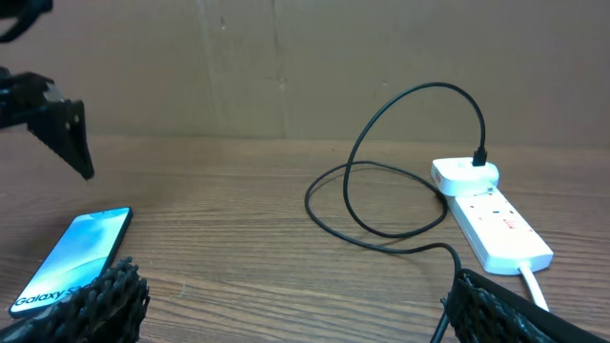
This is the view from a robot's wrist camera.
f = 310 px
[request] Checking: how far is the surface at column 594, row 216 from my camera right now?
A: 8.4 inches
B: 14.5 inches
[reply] B
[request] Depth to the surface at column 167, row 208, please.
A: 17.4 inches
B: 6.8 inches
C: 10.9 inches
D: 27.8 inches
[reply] A
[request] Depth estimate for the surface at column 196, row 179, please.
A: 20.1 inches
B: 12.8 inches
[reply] A
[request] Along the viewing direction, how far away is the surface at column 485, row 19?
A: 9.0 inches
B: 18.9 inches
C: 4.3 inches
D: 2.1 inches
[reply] B
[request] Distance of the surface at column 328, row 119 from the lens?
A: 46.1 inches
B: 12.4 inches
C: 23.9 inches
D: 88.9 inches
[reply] C
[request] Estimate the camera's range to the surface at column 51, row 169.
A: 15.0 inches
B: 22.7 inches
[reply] B
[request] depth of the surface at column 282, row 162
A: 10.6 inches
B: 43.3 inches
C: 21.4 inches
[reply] C
